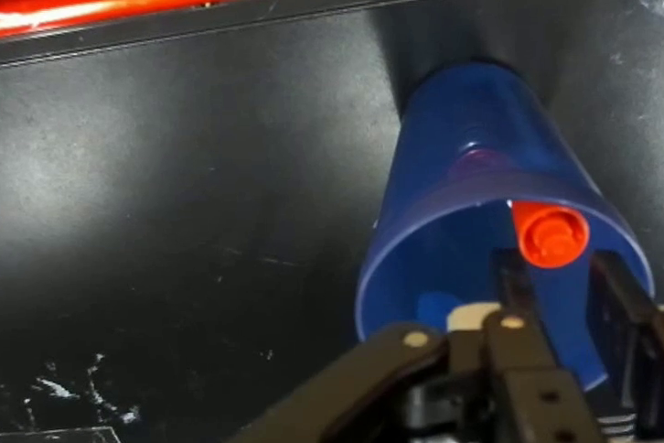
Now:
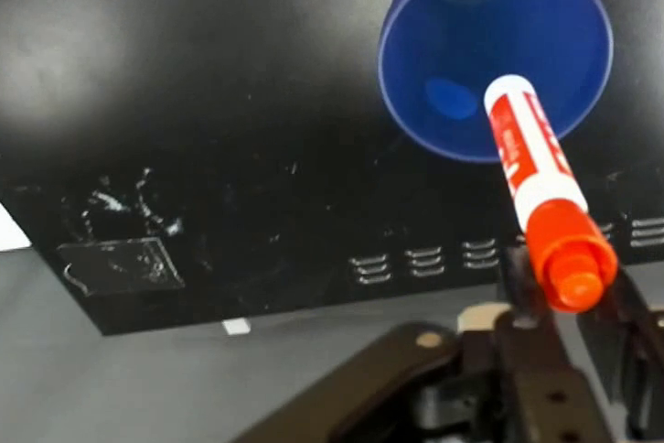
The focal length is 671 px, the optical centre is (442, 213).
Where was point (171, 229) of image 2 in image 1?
[126, 417]
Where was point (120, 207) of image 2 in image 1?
[67, 394]
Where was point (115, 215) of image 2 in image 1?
[62, 402]
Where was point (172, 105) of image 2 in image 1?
[131, 287]
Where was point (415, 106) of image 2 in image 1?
hidden
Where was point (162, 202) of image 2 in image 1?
[116, 389]
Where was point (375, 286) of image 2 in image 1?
out of view
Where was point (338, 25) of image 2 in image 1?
[323, 206]
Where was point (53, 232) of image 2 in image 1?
out of view
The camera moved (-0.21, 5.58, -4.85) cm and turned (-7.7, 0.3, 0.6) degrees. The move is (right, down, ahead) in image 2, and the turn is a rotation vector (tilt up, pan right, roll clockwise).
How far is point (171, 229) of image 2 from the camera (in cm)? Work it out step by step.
In image 1: (126, 417)
Lens distortion: small
With the camera's turn undone = (126, 417) rotated by (7.7, -0.3, -0.6) degrees = (133, 325)
Shift in y = 325 - 229 = 96 px
Pixels from centre = 325 - 213 = 112 px
Depth = (focal length × move down - pixels from centre × move ahead) / shift = (671 × 5.58 - 112 × (-4.85)) / 96 = (3744.18 - (-543.2)) / 96 = 4287.38 / 96 = 44.7 cm
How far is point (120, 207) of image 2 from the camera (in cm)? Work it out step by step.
In image 1: (67, 394)
Lens distortion: small
With the camera's turn undone = (67, 394) rotated by (7.7, -0.3, -0.6) degrees = (74, 304)
Shift in y = 304 - 207 = 97 px
Pixels from centre = 304 - 213 = 91 px
Depth = (focal length × move down - pixels from centre × move ahead) / shift = (671 × 5.58 - 91 × (-4.85)) / 97 = (3744.18 - (-441.35)) / 97 = 4185.53 / 97 = 43.1 cm
